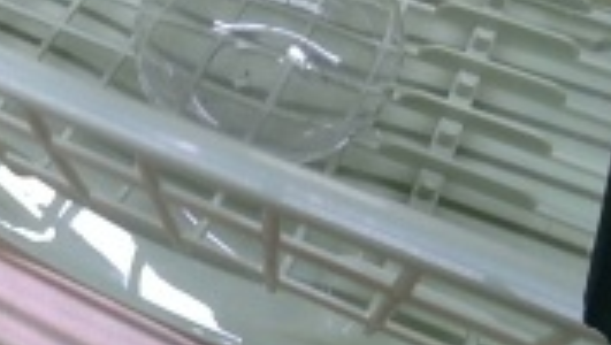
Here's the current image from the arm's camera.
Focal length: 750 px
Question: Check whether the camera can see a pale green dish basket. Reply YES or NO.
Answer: YES

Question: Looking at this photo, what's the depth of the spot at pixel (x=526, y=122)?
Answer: roughly 292mm

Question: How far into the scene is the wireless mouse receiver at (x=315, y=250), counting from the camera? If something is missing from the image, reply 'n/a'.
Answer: n/a

